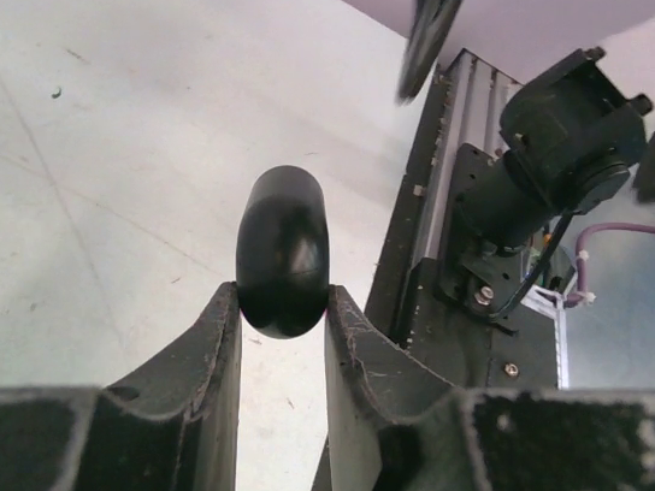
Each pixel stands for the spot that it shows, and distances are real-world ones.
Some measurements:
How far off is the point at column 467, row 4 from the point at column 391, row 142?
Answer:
about 26.9 centimetres
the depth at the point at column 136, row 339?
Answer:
about 26.6 centimetres
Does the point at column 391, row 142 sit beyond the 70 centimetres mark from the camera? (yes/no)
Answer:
no
